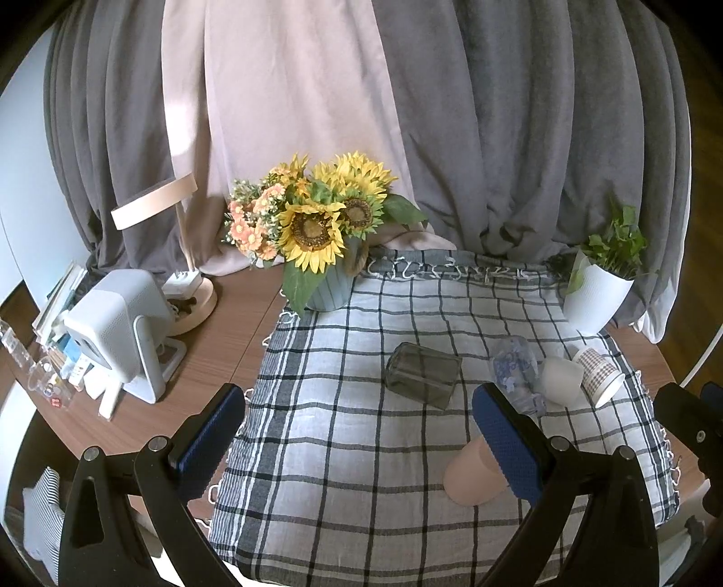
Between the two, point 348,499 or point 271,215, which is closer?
point 348,499

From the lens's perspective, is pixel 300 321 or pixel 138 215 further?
pixel 300 321

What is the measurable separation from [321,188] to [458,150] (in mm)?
271

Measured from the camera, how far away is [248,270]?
25.77 inches

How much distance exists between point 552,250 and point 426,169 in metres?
0.37

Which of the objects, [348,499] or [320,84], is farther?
[320,84]

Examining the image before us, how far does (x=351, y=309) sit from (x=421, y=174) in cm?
32.7

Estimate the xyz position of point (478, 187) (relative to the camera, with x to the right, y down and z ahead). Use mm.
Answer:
(229, -226, 457)

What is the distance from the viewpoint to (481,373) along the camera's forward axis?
391mm

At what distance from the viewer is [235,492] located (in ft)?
0.85

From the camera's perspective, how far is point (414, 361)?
355 mm

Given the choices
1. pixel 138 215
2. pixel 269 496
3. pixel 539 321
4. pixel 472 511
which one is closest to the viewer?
pixel 472 511

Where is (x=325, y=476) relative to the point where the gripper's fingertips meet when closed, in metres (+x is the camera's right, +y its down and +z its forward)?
(-0.038, 0.168, 0.154)

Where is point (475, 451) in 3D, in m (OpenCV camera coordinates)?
(0.108, 0.134, 0.213)

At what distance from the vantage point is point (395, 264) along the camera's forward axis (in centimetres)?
59.1

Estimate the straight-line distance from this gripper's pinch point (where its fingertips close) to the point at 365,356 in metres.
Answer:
0.30

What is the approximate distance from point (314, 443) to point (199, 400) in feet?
0.66

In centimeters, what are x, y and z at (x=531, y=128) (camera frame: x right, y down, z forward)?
(33.6, -34.3, 37.6)

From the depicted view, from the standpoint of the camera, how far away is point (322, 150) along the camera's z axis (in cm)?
47.1

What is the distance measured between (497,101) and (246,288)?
64.2cm

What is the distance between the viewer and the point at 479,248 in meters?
0.57

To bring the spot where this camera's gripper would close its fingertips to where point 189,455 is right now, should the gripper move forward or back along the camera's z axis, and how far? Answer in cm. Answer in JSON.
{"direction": "back", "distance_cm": 6.9}

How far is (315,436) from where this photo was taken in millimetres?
326

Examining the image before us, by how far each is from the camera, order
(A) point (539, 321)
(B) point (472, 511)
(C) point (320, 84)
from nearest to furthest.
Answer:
(B) point (472, 511), (C) point (320, 84), (A) point (539, 321)

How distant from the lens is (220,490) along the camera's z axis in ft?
0.85

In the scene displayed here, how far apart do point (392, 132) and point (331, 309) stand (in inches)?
14.87

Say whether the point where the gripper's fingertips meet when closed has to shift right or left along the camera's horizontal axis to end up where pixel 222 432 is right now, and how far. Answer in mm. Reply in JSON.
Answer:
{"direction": "left", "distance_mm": 47}
